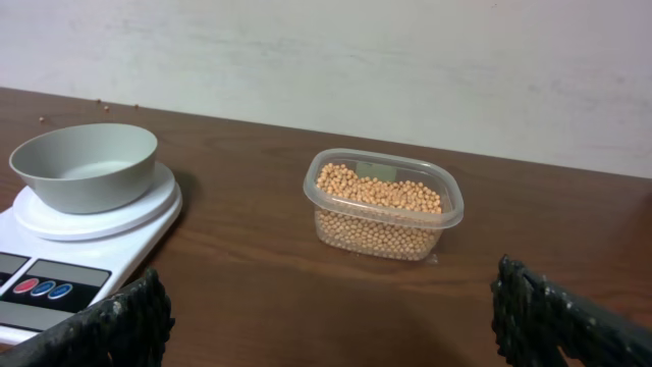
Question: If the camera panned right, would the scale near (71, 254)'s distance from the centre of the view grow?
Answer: Yes.

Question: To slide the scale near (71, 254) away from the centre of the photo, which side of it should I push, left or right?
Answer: Right.

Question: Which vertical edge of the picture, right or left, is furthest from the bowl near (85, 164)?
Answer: Right.

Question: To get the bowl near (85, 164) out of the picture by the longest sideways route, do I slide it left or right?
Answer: Right.

